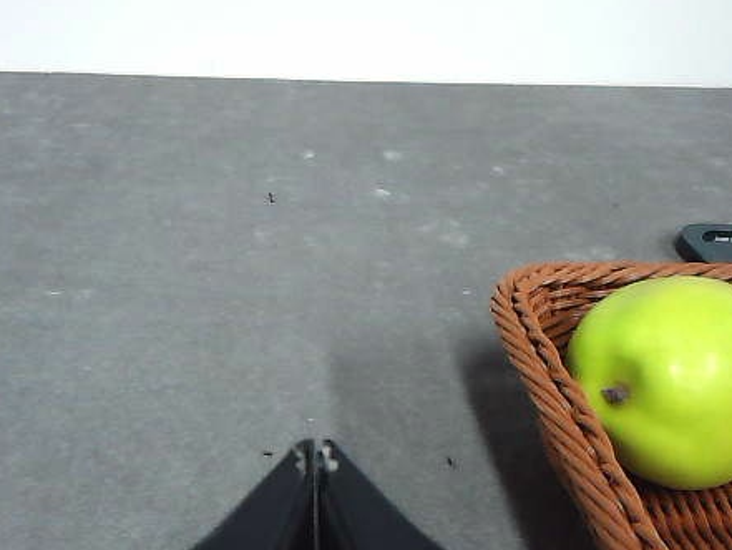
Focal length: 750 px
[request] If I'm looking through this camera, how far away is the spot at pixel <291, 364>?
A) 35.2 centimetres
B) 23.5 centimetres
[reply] A)
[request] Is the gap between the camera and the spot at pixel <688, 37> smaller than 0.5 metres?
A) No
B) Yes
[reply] A)
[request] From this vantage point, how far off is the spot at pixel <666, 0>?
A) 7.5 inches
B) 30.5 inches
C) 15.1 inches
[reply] B)
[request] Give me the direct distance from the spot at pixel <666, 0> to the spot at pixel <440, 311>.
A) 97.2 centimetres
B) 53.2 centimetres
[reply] B)
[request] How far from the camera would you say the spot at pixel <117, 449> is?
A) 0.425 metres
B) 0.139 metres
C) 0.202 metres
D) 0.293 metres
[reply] D)
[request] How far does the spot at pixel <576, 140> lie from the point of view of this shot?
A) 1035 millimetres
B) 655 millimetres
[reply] B)
